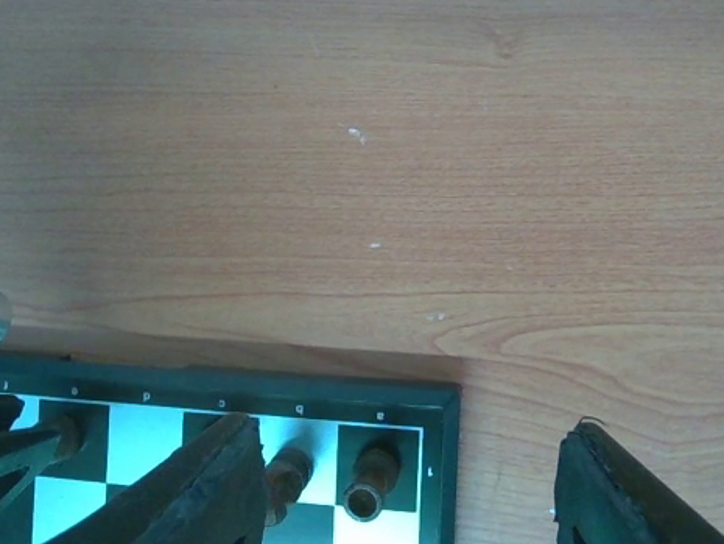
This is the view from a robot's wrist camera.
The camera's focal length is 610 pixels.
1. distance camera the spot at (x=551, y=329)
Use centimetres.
The spot at (x=551, y=329) sits about 23.8 centimetres away.
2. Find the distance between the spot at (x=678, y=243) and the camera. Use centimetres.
22.7 centimetres from the camera.
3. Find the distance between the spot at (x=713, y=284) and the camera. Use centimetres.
It's 22.5 centimetres away.
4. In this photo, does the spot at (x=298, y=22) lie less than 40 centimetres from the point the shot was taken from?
Yes.
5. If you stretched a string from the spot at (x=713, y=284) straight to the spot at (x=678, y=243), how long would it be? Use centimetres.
Estimated: 2.1 centimetres.
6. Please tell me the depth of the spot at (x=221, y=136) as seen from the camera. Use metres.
Maybe 0.261 metres.
